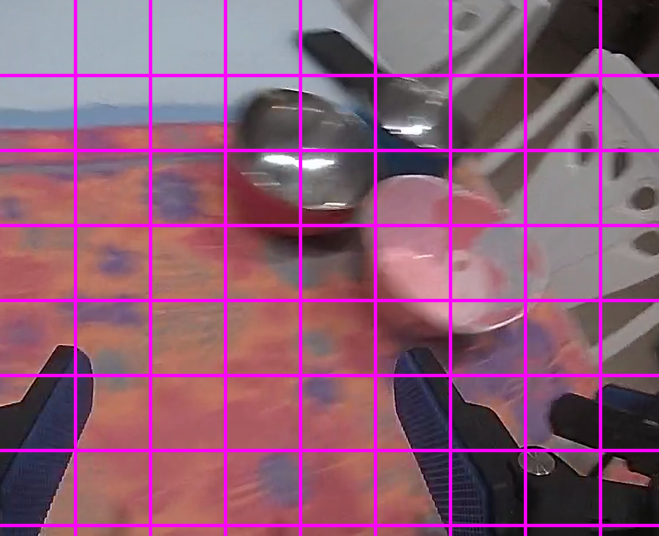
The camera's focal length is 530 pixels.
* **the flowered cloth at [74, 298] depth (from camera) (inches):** 12.0
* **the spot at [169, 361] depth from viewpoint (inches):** 12.3
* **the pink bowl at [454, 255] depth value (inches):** 17.5
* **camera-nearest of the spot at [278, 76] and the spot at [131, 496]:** spot at [131, 496]
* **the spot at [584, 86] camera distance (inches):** 27.6
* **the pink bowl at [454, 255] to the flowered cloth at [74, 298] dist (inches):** 11.9
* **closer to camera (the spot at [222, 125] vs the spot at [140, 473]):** spot at [140, 473]
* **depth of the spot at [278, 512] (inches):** 11.4
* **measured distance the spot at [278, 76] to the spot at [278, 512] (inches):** 17.0
